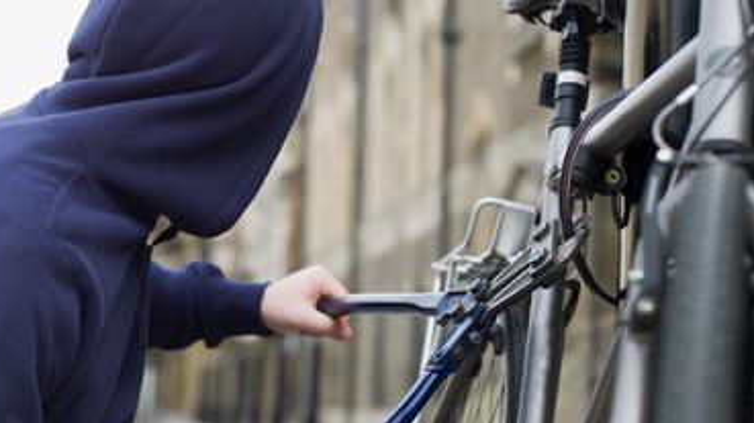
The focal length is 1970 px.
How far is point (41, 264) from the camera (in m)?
1.495
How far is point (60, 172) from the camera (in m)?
1.554
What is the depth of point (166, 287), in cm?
201.7
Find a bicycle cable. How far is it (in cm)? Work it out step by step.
Pixel: (569, 191)
Endpoints: (583, 283), (597, 103)
Size in pixels = sqrt((597 - 583)^2 + (283 - 103)^2) = 181 px
Physical size ≈ 15.4 cm
Distance from the camera = focal length * physical size / size in pixels = 1970 * 15.4 / 181 = 167.6 cm
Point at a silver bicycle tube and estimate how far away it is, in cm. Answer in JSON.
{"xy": [534, 413], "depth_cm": 179.5}
